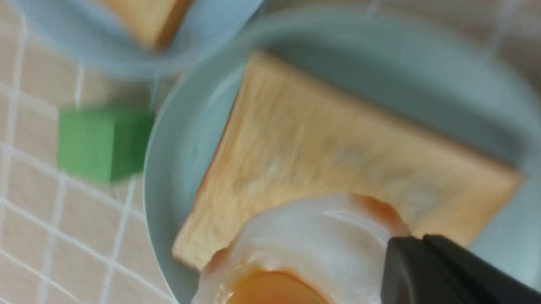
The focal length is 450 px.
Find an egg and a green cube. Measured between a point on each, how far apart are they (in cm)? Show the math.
Egg: pixel (300, 263), depth ≈ 12.7 cm
Green cube: pixel (101, 143), depth ≈ 22.9 cm
Difference across the image ≈ 9.7 cm
Depth difference = 22.9 − 12.7 = 10.2 cm
Straight-line distance = √(difference across the image² + depth difference²) = √(9.7² + 10.2²) = 14.1 cm
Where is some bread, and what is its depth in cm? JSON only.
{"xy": [335, 156], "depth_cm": 19.3}
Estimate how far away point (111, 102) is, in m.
0.263
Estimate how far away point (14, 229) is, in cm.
31.8
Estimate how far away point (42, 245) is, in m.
0.309
